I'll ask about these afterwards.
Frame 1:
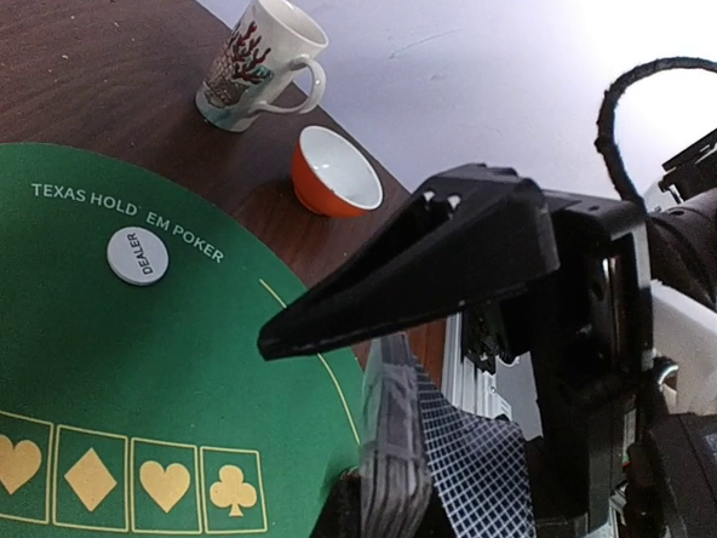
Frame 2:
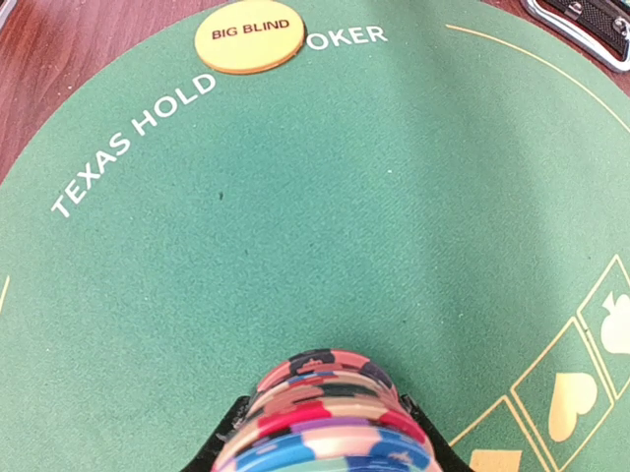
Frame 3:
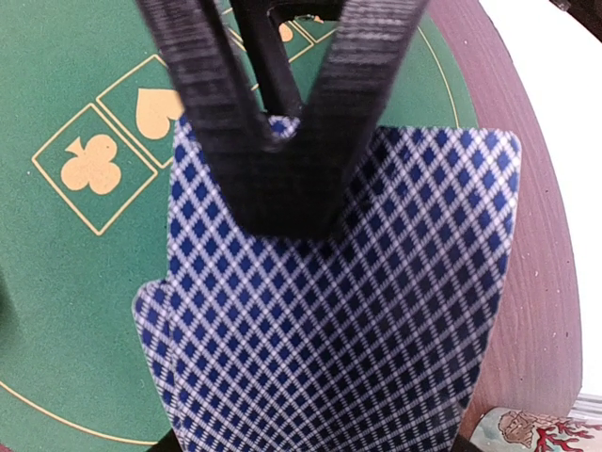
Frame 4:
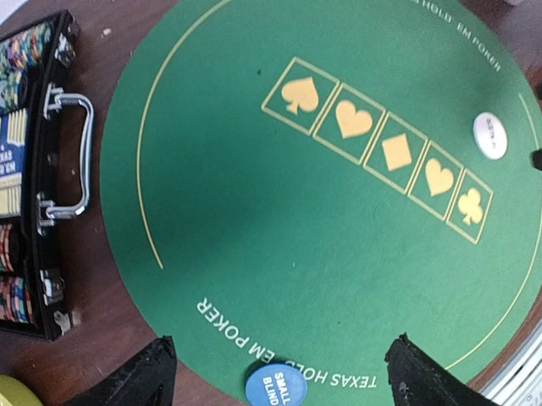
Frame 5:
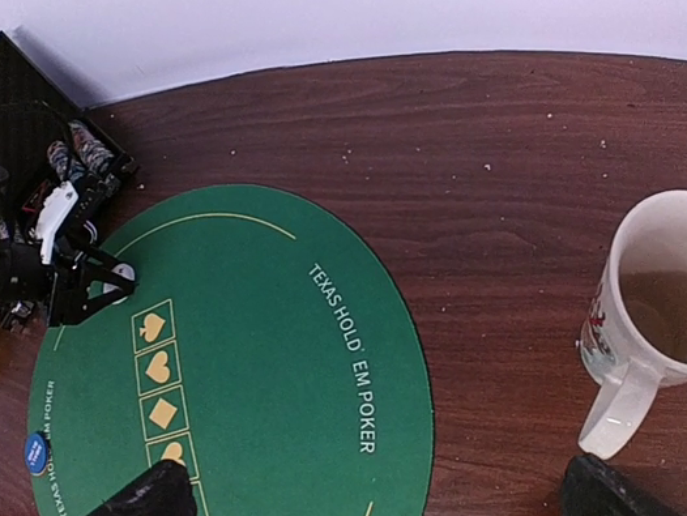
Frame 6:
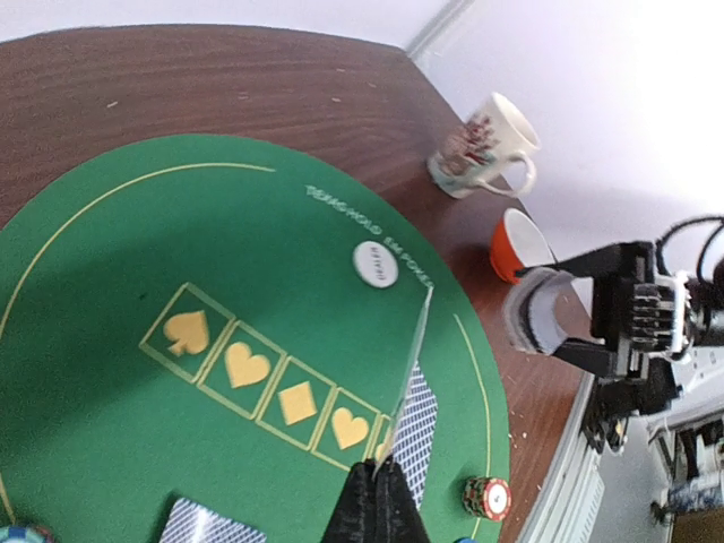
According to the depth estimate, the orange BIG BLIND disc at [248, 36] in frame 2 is 12.6 centimeters from the camera.
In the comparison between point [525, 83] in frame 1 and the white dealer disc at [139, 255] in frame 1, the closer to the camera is the white dealer disc at [139, 255] in frame 1.
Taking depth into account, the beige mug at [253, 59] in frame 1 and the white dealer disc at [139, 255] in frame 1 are 21.7 centimeters apart.
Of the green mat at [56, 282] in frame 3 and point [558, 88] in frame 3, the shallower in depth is the green mat at [56, 282] in frame 3.
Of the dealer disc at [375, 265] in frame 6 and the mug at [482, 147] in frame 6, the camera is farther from the mug.
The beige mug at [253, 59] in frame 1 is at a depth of 35.2 centimeters.
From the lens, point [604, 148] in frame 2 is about 13.2 centimeters away.
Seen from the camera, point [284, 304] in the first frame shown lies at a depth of 34.4 centimeters.
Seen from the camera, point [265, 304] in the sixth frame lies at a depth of 27.4 centimeters.
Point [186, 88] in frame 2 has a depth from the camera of 12.1 centimeters.
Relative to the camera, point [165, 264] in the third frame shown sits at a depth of 14.0 centimeters.
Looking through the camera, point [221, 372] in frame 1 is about 26.8 centimeters away.
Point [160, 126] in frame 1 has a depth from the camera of 34.9 centimeters.
